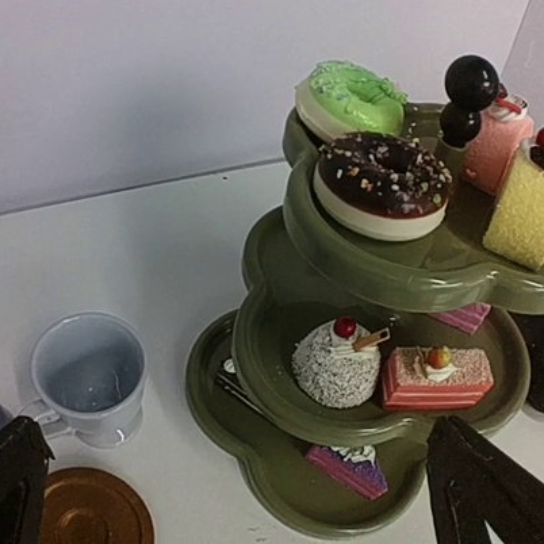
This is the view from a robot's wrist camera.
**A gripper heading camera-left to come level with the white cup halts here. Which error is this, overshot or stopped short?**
stopped short

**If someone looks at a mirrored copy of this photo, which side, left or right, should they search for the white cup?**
right

